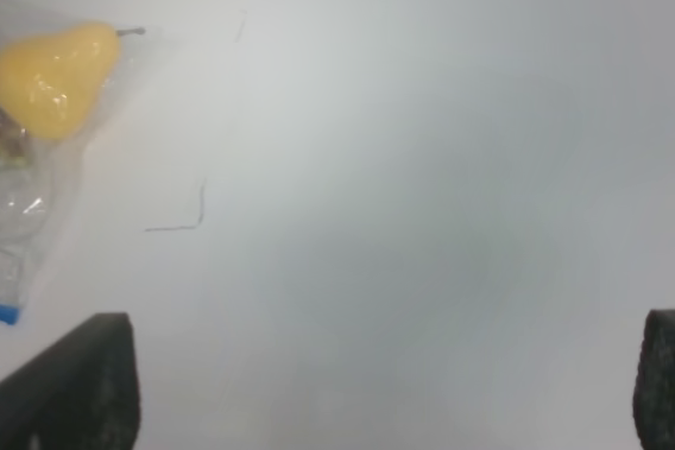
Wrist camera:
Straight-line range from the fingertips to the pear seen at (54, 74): 443 millimeters.
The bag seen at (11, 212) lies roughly 437 millimeters from the fingertips.
